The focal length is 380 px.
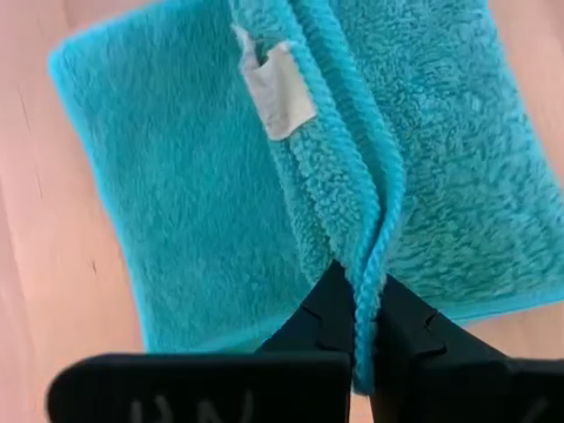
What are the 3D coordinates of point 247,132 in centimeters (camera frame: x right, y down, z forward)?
(-1.2, -2.9, 14.2)

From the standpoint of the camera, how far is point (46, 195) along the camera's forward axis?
0.547 feet

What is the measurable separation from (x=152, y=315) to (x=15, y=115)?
0.105 m

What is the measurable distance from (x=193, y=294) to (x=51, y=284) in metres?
0.064

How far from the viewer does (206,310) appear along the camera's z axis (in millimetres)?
142

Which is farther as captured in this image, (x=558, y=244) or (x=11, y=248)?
(x=11, y=248)

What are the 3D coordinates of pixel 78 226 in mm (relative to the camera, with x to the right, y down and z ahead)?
(-82, 6, 163)

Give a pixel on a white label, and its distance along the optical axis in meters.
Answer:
[274,96], 0.116 meters

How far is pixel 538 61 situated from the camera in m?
0.131

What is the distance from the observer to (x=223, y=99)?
14.6 centimetres

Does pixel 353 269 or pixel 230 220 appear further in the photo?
pixel 230 220

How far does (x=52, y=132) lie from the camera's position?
16.9cm

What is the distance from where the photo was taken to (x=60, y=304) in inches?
6.36

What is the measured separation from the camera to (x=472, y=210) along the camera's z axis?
0.122 meters

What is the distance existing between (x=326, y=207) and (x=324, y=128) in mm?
22

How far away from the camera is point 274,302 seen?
0.443 ft

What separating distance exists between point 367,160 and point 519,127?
0.062 m

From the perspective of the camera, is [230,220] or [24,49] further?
[24,49]
